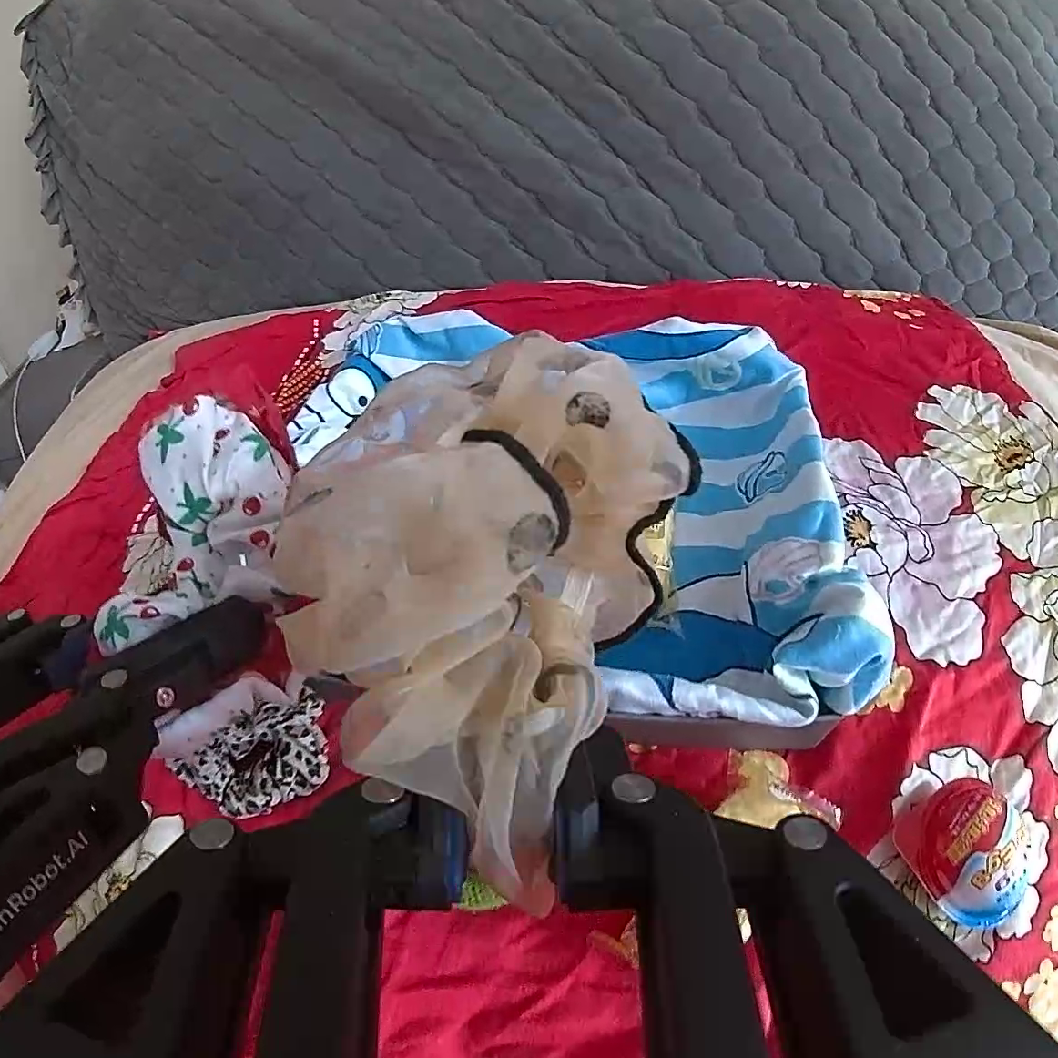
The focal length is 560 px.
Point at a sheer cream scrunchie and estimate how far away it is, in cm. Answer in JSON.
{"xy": [462, 551], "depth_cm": 6.9}
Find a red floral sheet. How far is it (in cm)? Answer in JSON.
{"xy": [948, 415], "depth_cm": 29.0}
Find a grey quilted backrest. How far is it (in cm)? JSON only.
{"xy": [325, 98], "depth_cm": 42.0}
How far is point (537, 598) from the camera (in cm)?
7.7
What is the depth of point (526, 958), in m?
0.17
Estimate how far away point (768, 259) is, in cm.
48.1
